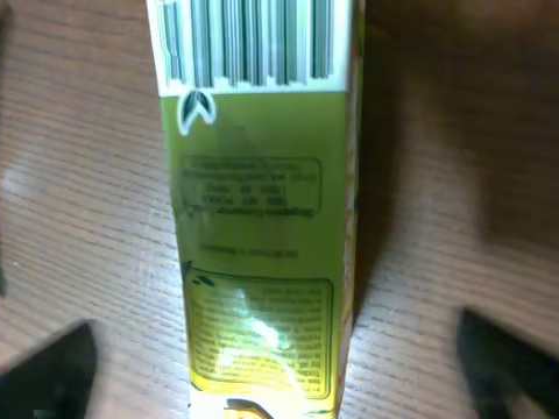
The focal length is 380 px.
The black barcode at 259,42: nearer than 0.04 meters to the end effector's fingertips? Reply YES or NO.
NO
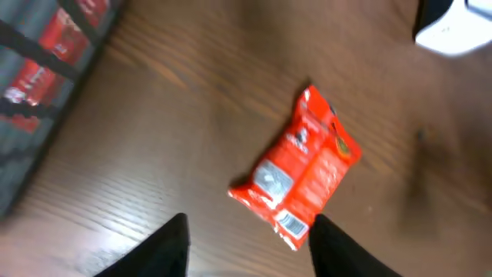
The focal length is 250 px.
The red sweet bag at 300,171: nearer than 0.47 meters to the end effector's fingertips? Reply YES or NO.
YES
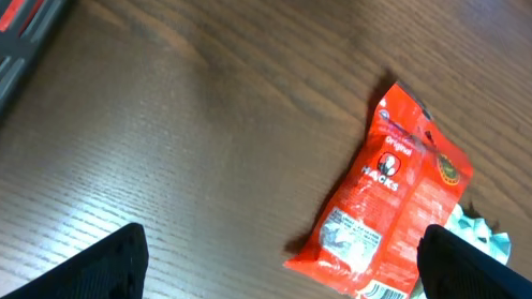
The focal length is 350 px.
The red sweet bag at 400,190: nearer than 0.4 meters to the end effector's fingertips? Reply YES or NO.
YES
